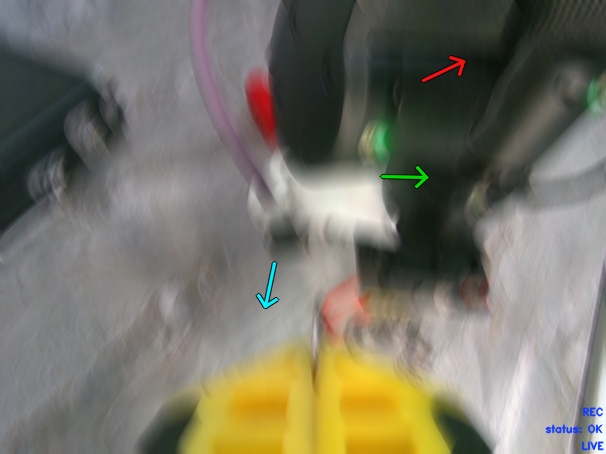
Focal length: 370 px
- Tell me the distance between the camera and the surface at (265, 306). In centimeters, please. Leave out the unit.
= 29.1
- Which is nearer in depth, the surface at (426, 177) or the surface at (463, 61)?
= surface at (463, 61)
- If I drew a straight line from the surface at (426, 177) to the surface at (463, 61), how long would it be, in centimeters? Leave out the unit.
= 6.9
